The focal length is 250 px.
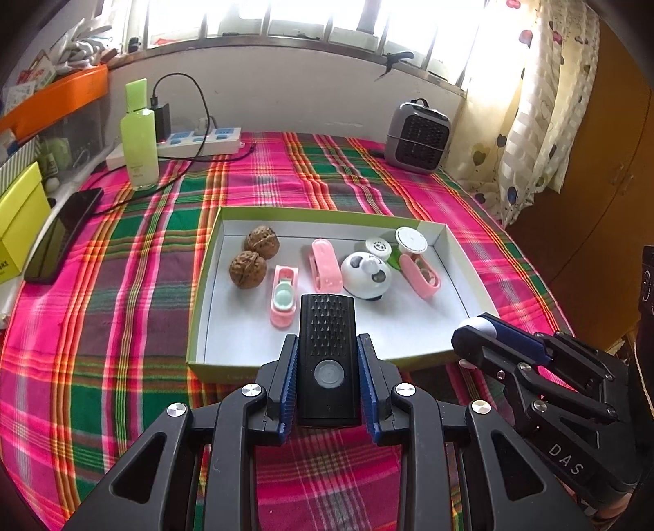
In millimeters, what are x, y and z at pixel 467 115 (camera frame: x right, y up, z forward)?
(414, 478, 542)

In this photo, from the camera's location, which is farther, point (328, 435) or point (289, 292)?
point (289, 292)

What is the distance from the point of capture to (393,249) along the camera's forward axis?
0.822 ft

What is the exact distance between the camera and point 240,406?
0.227 feet

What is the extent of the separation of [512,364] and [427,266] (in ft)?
0.47

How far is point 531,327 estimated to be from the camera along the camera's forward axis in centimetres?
23.4

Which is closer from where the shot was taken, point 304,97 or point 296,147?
point 296,147

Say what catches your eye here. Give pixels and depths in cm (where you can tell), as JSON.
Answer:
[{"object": "green bottle", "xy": [138, 135], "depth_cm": 20.9}, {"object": "panda-faced ball", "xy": [365, 280], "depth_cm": 20.6}, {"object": "dark phone", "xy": [61, 237]}, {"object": "shallow green-and-white box", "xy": [445, 235], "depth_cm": 26.0}, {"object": "curtain", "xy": [536, 102]}]

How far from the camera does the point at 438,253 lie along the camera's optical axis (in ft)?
0.90

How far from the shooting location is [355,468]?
0.13 m

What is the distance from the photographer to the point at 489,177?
63.5cm

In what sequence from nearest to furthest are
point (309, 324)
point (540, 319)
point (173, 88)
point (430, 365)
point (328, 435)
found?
point (309, 324) < point (328, 435) < point (430, 365) < point (540, 319) < point (173, 88)

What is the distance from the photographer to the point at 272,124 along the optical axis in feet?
1.67

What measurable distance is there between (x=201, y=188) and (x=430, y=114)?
39.4 cm

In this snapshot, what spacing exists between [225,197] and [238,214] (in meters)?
0.08

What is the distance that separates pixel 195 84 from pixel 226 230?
451 mm

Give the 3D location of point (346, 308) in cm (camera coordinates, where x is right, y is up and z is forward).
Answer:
(0.9, -1.5, 12.4)

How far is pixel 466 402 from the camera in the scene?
6.52 inches
